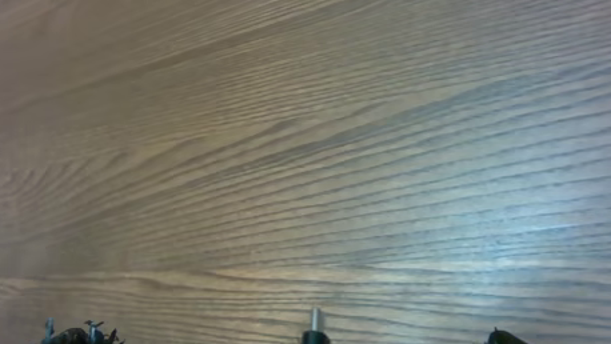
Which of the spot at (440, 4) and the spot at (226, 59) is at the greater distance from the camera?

The spot at (226, 59)

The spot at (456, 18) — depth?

About 319 mm

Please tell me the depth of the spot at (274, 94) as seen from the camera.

About 371 mm

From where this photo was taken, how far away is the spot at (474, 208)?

About 284 mm

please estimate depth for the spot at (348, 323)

About 301 mm

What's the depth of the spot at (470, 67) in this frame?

About 307 mm

